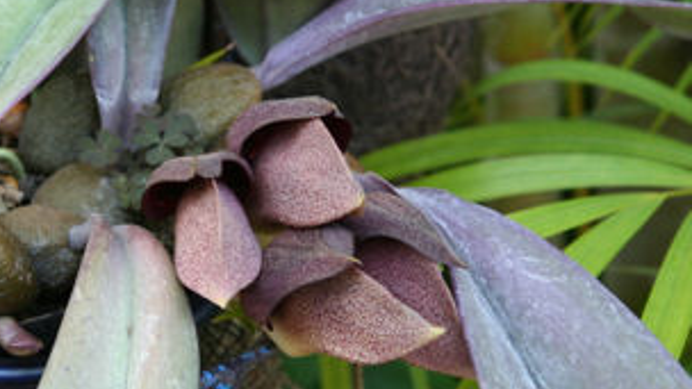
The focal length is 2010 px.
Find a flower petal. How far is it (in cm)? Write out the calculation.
Location: (349, 321)
Endpoints: (274, 315), (442, 328)
Apparent span = √((442 - 274)² + (328 - 315)²) = 169 px
True span ≈ 6.2 cm
Distance from the camera = focal length · true span / apparent span = 2010 · 6.2 / 169 = 73.7 cm
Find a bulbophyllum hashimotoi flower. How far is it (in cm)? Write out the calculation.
Location: (310, 242)
Endpoints: (176, 158), (472, 369)
Apparent span = √((472 - 176)² + (369 - 158)²) = 364 px
True span ≈ 13.6 cm
Distance from the camera = focal length · true span / apparent span = 2010 · 13.6 / 364 = 75.1 cm
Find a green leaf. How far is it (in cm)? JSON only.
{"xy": [69, 3], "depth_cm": 74.7}
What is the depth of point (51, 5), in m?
0.750
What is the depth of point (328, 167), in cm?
75.1
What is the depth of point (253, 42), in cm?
92.6
